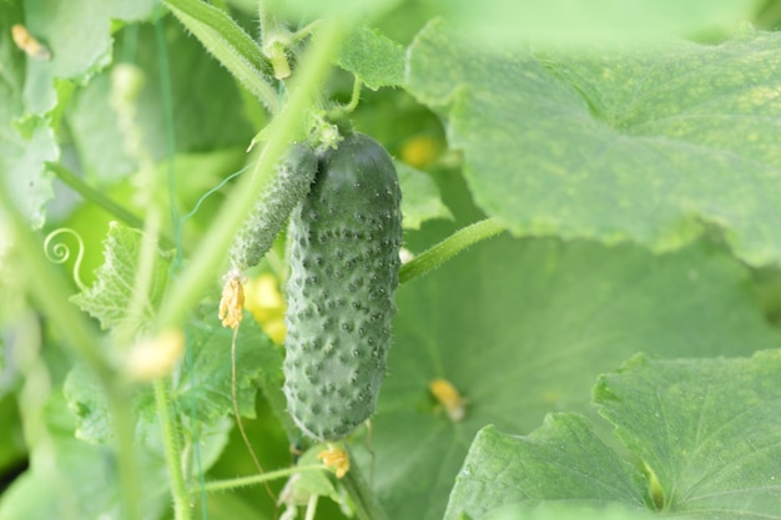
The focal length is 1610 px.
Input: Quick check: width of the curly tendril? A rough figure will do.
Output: 15 millimetres
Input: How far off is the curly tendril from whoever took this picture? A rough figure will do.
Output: 660 millimetres
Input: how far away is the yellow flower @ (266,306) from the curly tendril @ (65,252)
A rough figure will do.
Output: 111 millimetres
